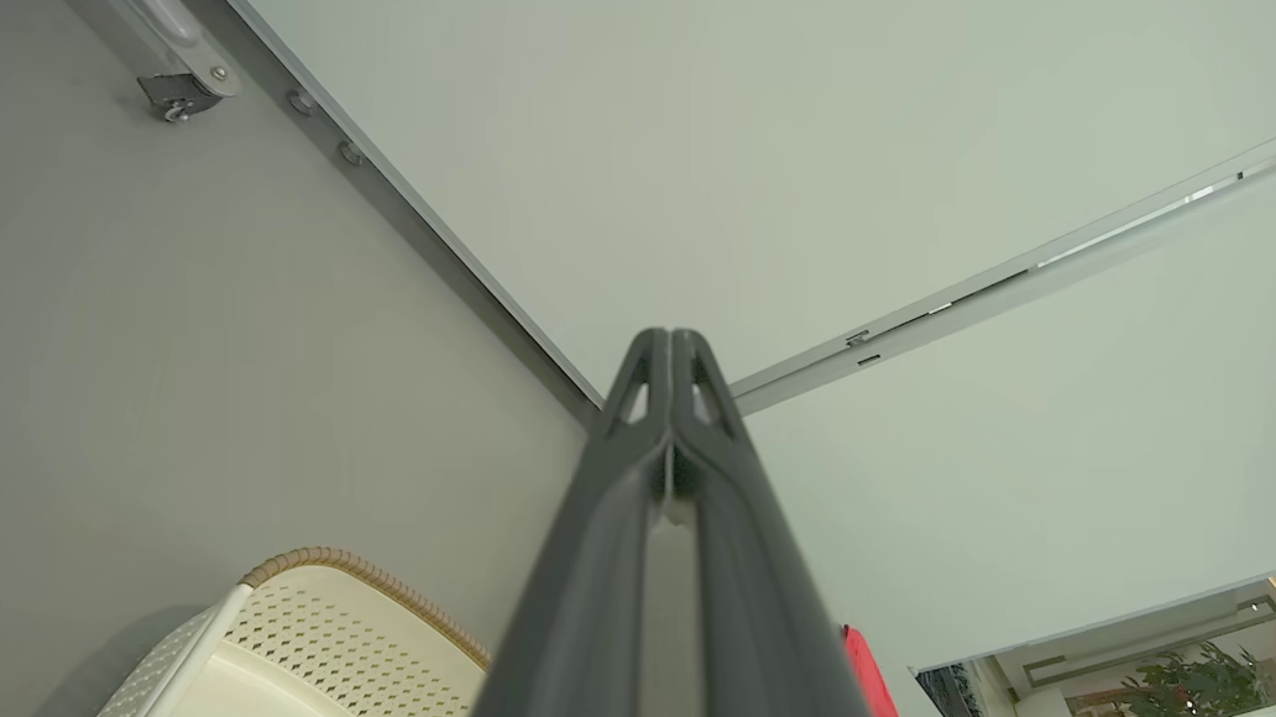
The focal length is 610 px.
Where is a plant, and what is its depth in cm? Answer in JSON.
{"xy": [1188, 680], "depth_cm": 359.1}
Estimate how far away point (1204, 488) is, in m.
1.059
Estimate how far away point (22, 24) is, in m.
0.527
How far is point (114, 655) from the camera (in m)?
0.406
